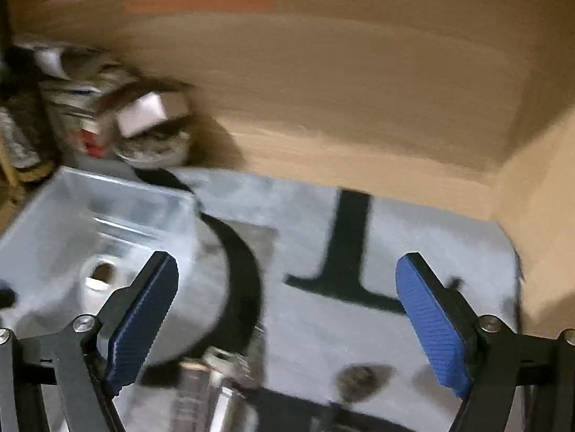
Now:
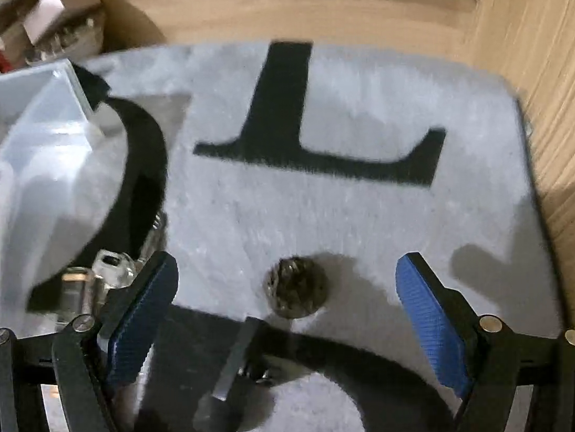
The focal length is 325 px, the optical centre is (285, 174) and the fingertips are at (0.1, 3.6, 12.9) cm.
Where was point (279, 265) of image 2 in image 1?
[347, 369]
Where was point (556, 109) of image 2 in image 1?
[544, 270]
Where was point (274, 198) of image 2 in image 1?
[343, 323]
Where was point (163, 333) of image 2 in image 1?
[265, 409]
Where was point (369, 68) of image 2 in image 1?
[415, 223]
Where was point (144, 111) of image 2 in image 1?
[238, 237]
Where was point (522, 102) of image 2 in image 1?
[522, 259]
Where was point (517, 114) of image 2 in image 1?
[516, 269]
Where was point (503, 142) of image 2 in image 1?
[502, 294]
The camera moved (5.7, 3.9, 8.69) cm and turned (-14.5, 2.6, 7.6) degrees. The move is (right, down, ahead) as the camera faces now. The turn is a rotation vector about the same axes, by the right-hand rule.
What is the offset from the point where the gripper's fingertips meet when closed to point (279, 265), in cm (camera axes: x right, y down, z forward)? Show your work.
Same point in image 1: (347, 369)
Lens distortion: too large to triangulate
Depth by eye: about 15.4 cm
Right of the camera: about -0.3 cm
Down from the camera: about 4.5 cm
Offset = (right, down, depth) - fingertips = (-0.3, 4.5, 15.4) - (0.1, 3.6, 12.9) = (-0.4, 0.9, 2.5) cm
Would closing now pinch that exact spot? no
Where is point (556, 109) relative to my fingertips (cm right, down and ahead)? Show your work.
Same point in image 1: (544, 270)
Lens distortion: too large to triangulate
Depth by eye: about 15.8 cm
Right of the camera: about 18.2 cm
Down from the camera: about -4.3 cm
Offset = (right, down, depth) - fingertips = (18.2, -4.3, 15.8) - (0.1, 3.6, 12.9) = (18.1, -7.9, 2.9) cm
Would closing now pinch that exact spot? no
